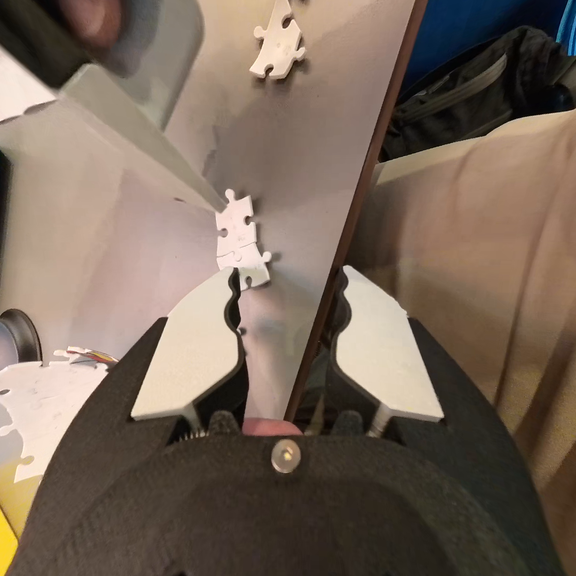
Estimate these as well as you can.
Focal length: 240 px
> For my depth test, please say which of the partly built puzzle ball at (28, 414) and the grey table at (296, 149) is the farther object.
the partly built puzzle ball
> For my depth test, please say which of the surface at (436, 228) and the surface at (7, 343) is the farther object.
the surface at (7, 343)
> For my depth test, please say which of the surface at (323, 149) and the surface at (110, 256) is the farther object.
the surface at (110, 256)
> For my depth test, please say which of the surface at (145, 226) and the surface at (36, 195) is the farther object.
the surface at (36, 195)
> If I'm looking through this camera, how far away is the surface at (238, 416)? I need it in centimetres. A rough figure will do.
approx. 15 centimetres
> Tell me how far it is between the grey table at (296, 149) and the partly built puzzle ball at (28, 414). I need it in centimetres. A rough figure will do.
approx. 24 centimetres
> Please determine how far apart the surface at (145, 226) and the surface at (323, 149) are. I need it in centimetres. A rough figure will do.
approx. 13 centimetres
